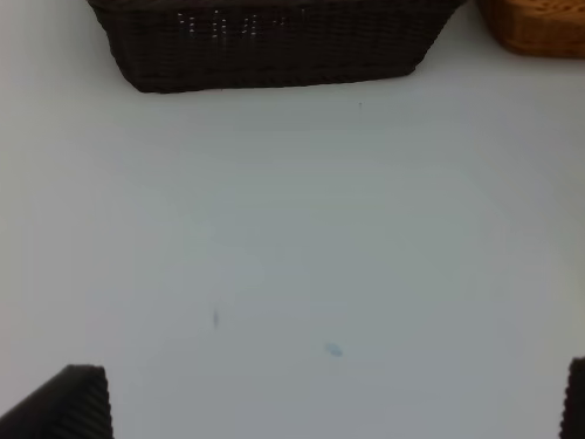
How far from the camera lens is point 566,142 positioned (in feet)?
1.89

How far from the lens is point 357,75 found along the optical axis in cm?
56.9

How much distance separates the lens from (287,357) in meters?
0.42

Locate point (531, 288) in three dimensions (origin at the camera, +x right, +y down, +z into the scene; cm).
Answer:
(16.1, 4.6, 47.4)

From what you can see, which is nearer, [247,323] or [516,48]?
[247,323]

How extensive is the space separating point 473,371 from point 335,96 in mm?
248

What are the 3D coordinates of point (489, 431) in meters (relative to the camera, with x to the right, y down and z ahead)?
(0.112, 0.120, 0.405)

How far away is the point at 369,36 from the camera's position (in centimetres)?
52.8

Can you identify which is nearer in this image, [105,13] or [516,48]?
[105,13]

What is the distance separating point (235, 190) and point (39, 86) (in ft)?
0.55

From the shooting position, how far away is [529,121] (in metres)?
0.58

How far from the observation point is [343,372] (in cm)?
41.5

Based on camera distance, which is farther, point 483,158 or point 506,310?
point 483,158

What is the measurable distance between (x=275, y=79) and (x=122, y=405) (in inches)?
10.87

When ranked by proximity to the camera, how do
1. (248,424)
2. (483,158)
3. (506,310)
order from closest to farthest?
(248,424) < (506,310) < (483,158)

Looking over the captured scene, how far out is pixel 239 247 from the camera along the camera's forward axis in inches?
18.10

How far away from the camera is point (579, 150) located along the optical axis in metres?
0.57

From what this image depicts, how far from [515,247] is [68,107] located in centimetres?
33.3

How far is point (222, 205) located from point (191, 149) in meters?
0.06

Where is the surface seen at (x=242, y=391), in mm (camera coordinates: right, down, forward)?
(-28, 96, 399)

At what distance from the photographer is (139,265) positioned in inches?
17.33

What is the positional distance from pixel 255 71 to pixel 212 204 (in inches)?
4.67

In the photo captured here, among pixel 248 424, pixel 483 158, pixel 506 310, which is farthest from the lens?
pixel 483 158
